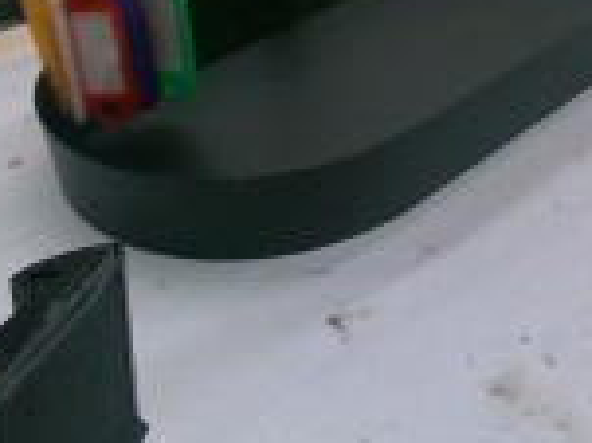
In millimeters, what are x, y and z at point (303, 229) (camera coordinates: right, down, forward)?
(3, 3, 260)

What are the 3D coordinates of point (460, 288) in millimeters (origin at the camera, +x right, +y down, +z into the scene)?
(48, 20, 244)

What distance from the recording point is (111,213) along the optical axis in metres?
0.272

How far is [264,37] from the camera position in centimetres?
38.7

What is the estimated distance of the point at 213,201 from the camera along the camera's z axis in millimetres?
252

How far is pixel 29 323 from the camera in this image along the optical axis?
0.275 feet

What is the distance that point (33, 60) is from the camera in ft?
1.310

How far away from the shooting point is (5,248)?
0.284 metres

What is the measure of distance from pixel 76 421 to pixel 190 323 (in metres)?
0.160

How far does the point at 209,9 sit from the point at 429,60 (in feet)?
0.323

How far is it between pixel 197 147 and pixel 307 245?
7.7 cm

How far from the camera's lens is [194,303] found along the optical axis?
25.2 centimetres

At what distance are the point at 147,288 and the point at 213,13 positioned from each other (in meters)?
0.165

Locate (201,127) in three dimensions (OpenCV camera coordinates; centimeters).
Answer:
(-3.5, -3.5, 33.2)

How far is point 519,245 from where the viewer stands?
257 mm

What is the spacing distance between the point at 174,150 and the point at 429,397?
0.493ft

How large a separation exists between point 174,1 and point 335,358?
0.143 m

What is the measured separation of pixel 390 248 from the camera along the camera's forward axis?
26.2 cm
